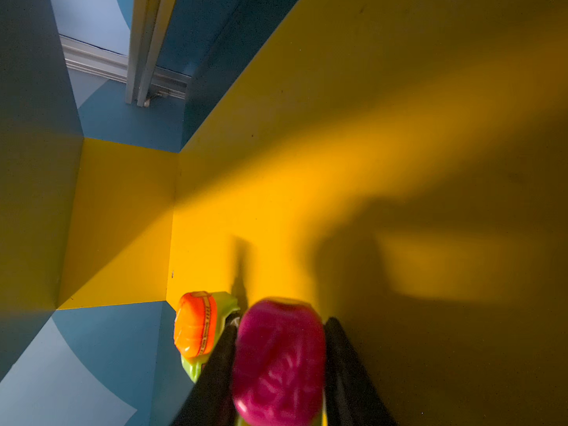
Prompt: With the spot at column 279, row 423 as zero, what's the depth of the orange-topped green car at column 195, row 324? No need to be exact.
Response: 7 centimetres.

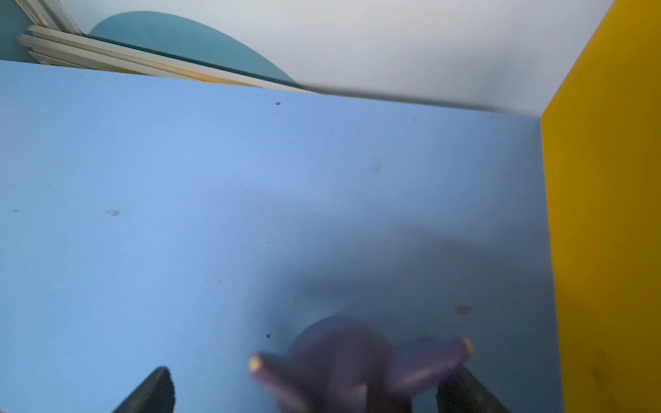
Prompt: With the spot at column 163, row 300 as zero, what's the depth of the spot at column 385, row 137? No need to be exact.
Response: 4 centimetres.

